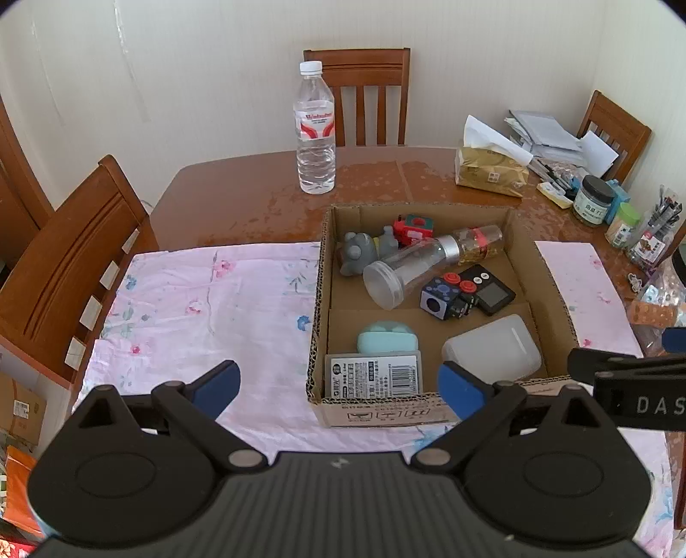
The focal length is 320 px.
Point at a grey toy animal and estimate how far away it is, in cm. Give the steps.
Pixel: (360, 249)
Endpoints: (338, 256), (398, 245)
Size in pixels = √((398 − 338)² + (256 − 245)²) = 61 px
True size ≈ 6.9 cm
Depth = focal length × true size / size in pixels = 320 × 6.9 / 61 = 36.2 cm
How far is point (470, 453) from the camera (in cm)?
6.0
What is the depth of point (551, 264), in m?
0.395
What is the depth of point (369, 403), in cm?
22.1
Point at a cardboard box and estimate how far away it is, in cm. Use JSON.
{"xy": [344, 307], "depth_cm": 35.0}
